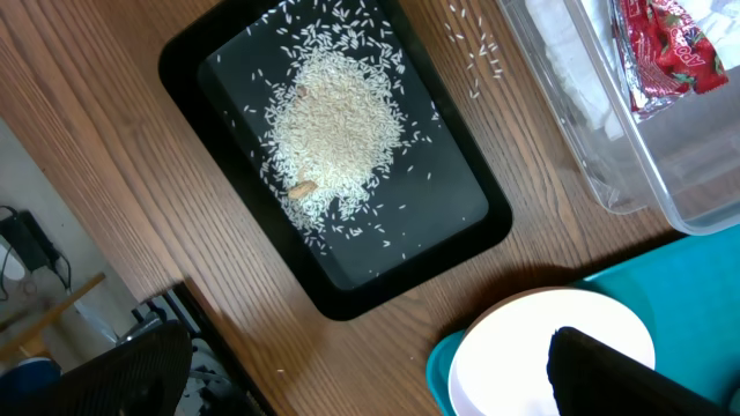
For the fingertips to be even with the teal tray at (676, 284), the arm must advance 20.8 centimetres.
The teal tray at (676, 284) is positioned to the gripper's right.
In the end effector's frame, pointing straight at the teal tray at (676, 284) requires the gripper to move down.
